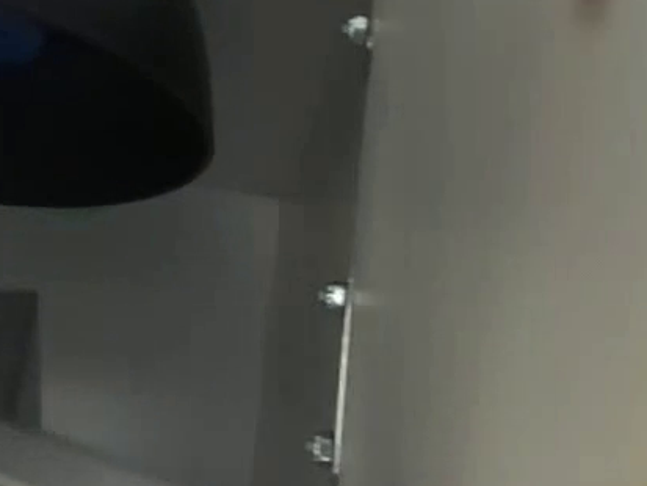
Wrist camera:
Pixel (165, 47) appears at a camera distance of 28.3 centimetres.
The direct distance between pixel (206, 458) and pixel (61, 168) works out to 17.6 centimetres.
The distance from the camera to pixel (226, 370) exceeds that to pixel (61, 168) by 13.6 centimetres.
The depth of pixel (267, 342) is 51.5 centimetres.
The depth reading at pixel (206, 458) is 50.4 centimetres.
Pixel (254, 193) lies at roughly 52.3 centimetres from the camera.
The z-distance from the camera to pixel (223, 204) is 52.7 centimetres.
